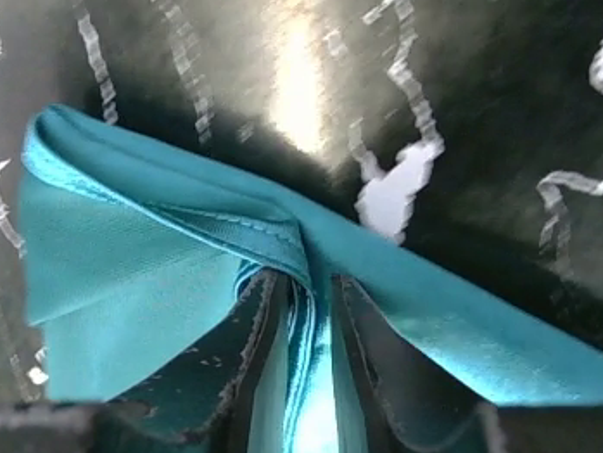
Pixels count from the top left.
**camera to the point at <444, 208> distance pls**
13.7 centimetres

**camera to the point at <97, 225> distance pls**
16.5 centimetres

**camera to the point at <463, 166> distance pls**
13.0 centimetres

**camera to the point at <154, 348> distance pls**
17.9 centimetres

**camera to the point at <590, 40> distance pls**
10.9 centimetres

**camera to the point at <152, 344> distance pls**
17.9 centimetres

